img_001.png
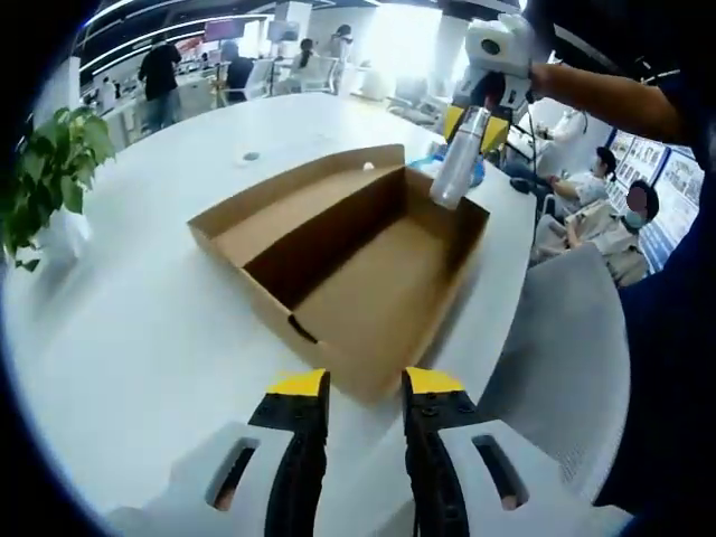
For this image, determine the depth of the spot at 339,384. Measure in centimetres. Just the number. 20.9
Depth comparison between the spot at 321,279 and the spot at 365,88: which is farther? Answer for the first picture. spot at 365,88
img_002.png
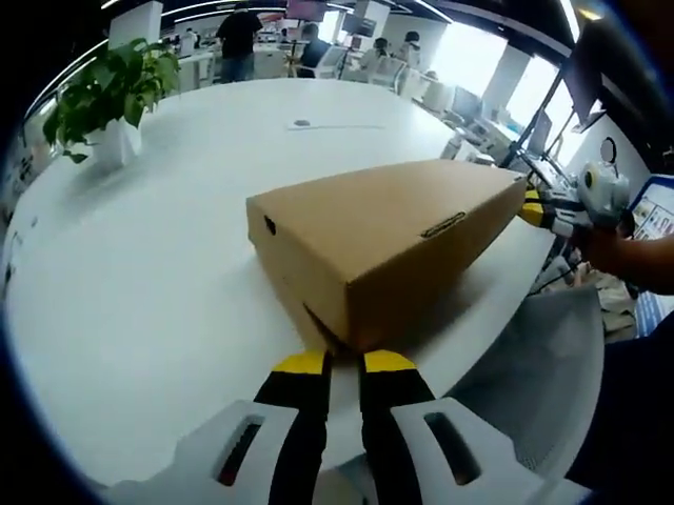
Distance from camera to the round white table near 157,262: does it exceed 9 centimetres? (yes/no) yes
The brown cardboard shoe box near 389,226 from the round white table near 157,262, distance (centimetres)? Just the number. 28.5
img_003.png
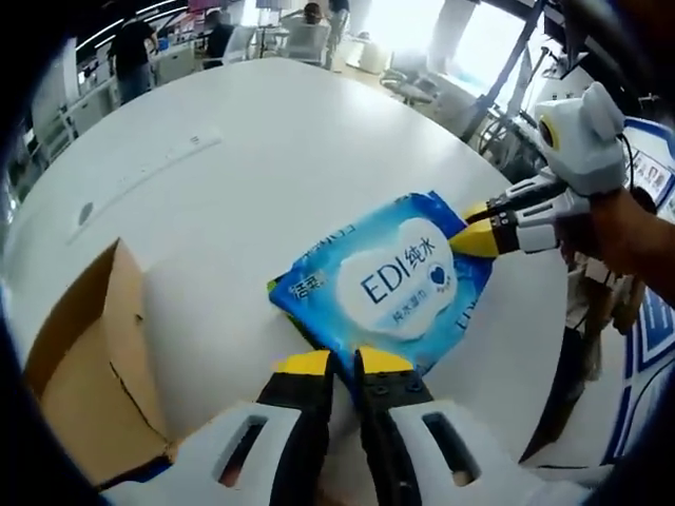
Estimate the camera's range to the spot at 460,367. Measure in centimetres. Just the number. 16.1
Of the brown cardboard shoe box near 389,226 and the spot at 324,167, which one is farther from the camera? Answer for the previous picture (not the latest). spot at 324,167
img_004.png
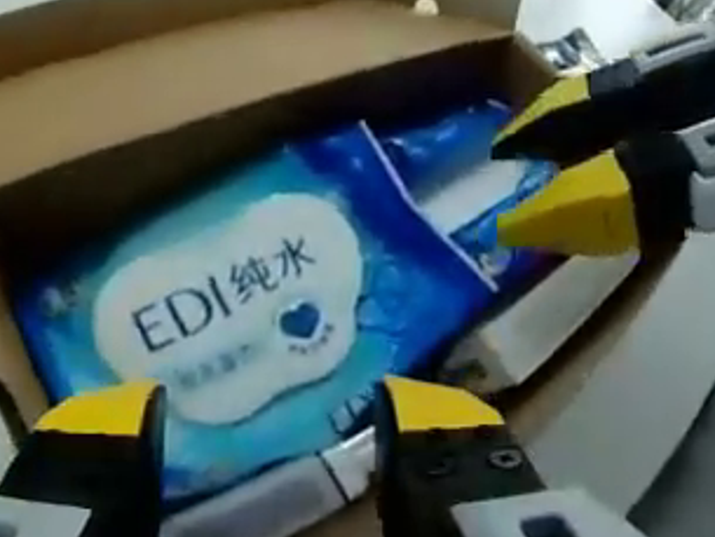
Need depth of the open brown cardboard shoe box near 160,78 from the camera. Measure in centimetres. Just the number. 20.2
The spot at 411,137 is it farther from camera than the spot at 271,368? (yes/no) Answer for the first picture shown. yes
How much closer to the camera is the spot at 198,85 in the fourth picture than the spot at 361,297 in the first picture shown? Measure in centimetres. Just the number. 9.1
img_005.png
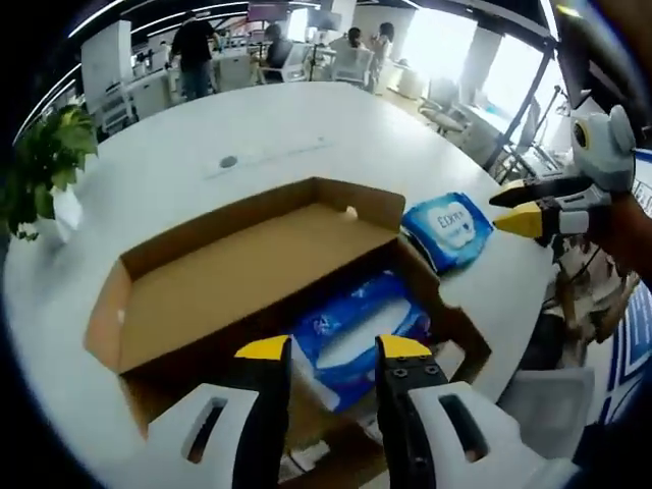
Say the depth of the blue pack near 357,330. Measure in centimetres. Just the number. 18.1
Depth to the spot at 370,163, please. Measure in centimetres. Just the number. 42.6
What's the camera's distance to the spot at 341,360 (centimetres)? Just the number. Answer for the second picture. 20.7
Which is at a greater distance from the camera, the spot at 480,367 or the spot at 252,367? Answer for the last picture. spot at 480,367
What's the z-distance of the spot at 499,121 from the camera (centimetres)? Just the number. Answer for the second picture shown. 262.6
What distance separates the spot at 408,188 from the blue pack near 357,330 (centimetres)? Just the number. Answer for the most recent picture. 30.9
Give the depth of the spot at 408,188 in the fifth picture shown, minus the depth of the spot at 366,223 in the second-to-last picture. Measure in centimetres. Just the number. 18.8
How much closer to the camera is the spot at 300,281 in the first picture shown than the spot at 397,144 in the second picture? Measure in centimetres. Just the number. 25.0
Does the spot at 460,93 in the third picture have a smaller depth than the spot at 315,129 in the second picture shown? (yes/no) no
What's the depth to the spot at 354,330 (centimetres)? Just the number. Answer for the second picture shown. 8.2
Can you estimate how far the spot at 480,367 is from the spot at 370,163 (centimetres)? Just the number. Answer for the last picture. 40.6
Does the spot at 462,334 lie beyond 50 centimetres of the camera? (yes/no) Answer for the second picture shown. no
